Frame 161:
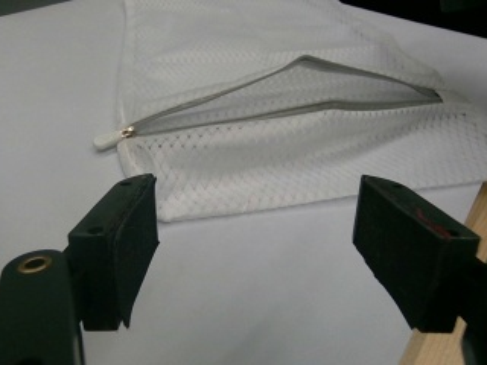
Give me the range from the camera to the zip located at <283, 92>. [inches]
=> Approx. 11.2 in.
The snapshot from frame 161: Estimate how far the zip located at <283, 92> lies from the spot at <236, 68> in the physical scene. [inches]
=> Approx. 2.3 in.
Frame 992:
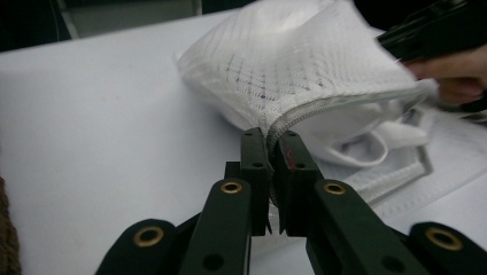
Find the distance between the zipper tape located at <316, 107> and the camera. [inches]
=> Approx. 3.9 in.
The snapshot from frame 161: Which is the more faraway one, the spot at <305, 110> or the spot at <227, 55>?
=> The spot at <227, 55>.
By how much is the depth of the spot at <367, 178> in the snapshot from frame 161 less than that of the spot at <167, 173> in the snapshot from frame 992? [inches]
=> 3.8 in.
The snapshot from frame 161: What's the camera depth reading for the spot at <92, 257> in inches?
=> Approx. 2.6 in.
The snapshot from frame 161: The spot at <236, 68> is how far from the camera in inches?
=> Approx. 12.3 in.
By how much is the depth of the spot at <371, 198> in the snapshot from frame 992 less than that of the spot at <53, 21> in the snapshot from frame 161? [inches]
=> 7.5 in.
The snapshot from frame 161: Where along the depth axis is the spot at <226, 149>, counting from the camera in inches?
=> Approx. 8.9 in.
